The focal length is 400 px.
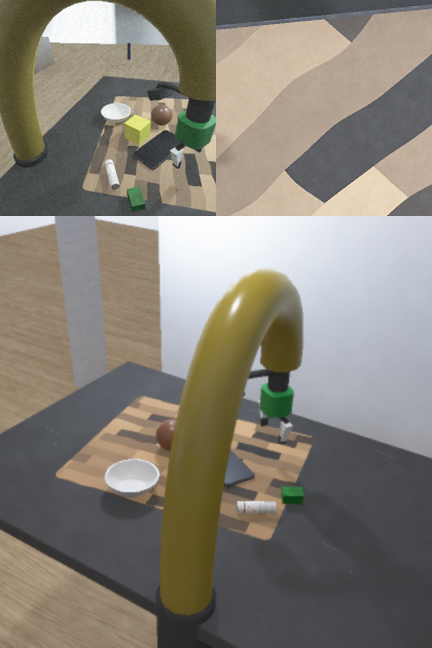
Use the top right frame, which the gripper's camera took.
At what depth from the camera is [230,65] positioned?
176 mm

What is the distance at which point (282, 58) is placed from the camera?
0.576ft

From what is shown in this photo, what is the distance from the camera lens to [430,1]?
0.160 metres

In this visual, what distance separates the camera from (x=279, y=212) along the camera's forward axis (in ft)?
0.685

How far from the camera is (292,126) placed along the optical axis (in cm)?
18.9

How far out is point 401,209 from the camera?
210 mm

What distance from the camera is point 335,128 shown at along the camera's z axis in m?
0.190

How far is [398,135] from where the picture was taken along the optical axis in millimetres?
192

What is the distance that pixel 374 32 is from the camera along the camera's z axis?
0.565 feet
